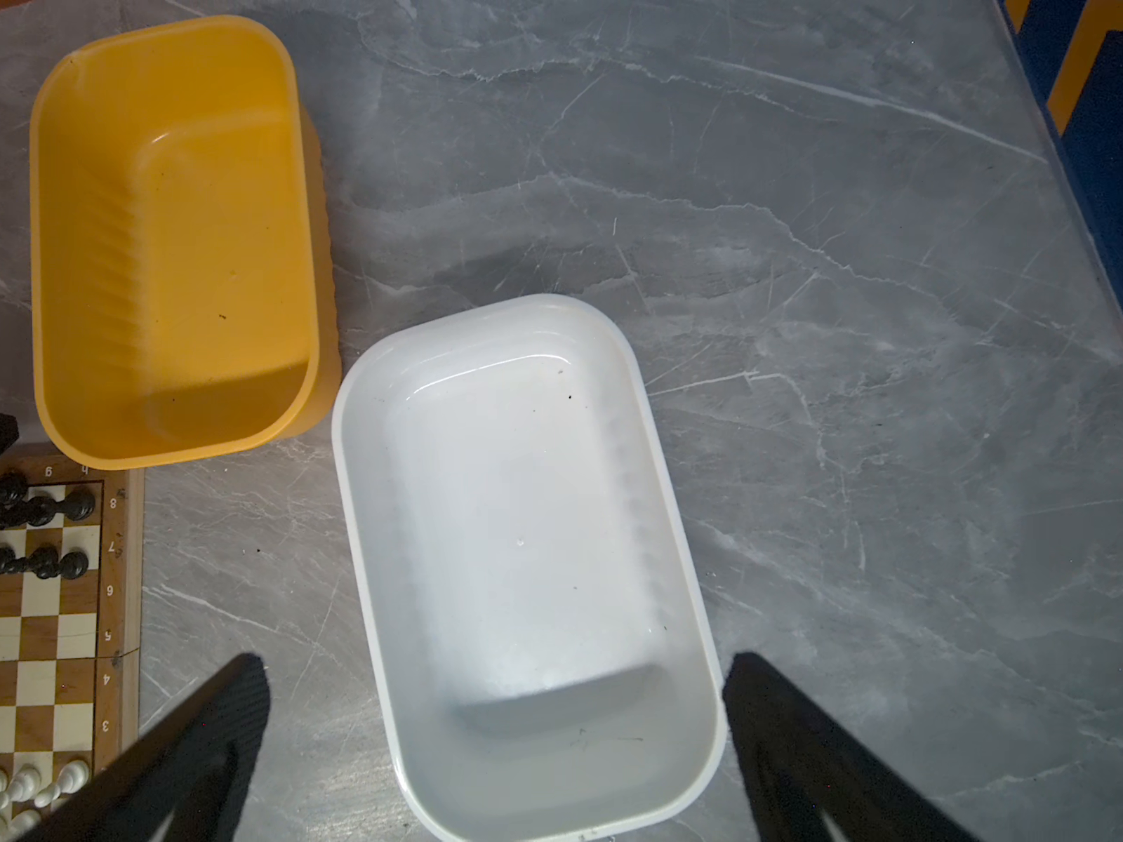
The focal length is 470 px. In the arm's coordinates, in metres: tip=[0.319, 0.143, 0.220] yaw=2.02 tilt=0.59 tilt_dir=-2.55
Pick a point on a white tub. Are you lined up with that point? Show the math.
White tub: pixel (530, 511)
Going straight down, the gripper lands at: (521, 533)
Offset right in the image: about 0.006 m
Offset up in the image: about 0.013 m
Image right, in the arm's axes = (cos(yaw), sin(yaw)) = (cos(2.02), sin(2.02)) = (-0.434, 0.901)
Image up, in the arm's axes = (-sin(yaw), cos(yaw)) = (-0.901, -0.434)
Move = offset right * image right + offset up * image up = 0.006 * (-0.434, 0.901) + 0.013 * (-0.901, -0.434) = (-0.014, 0.000) m
Goal = tip + move = (0.319, 0.143) + (-0.014, 0.000) = (0.305, 0.143) m
Distance to move = sqrt((-0.014)^2 + 0.000^2) = 0.014 m
Lined up (within 0.02 m)? 0.014 < 0.02, so yes
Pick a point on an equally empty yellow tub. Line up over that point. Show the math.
Equally empty yellow tub: pixel (172, 255)
Going straight down, the gripper lands at: (521, 533)
Offset right in the image: about -0.246 m
Offset up in the image: about 0.181 m
Image right, in the arm's axes = (cos(yaw), sin(yaw)) = (cos(2.02), sin(2.02)) = (-0.434, 0.901)
Image up, in the arm's axes = (-sin(yaw), cos(yaw)) = (-0.901, -0.434)
Move = offset right * image right + offset up * image up = -0.246 * (-0.434, 0.901) + 0.181 * (-0.901, -0.434) = (-0.056, -0.300) m
Goal = tip + move = (0.319, 0.143) + (-0.056, -0.300) = (0.263, -0.157) m
Distance to move = sqrt((-0.056)^2 + (-0.300)^2) = 0.305 m
Lined up before the move (within 0.02 m)? 0.305 >= 0.02, so no
